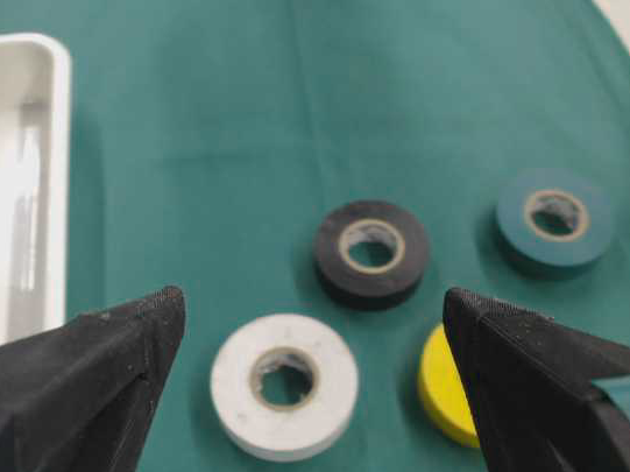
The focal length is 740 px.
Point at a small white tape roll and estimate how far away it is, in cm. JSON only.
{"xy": [282, 434], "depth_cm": 37.5}
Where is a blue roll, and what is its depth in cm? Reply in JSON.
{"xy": [557, 226], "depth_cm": 46.6}
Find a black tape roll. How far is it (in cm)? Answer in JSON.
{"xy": [370, 288], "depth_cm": 41.9}
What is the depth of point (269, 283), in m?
0.44
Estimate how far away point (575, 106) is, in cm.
52.2
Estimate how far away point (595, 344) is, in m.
0.12
